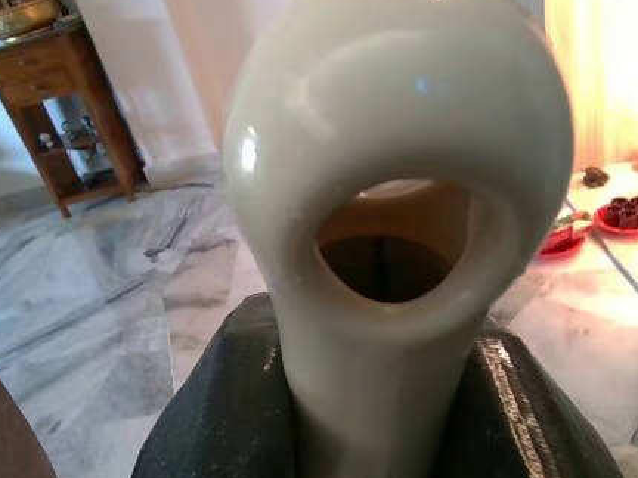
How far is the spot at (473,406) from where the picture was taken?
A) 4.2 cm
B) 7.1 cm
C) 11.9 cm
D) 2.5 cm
B) 7.1 cm
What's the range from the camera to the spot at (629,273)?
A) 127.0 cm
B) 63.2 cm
A) 127.0 cm
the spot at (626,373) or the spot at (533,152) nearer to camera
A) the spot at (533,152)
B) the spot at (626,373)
A) the spot at (533,152)
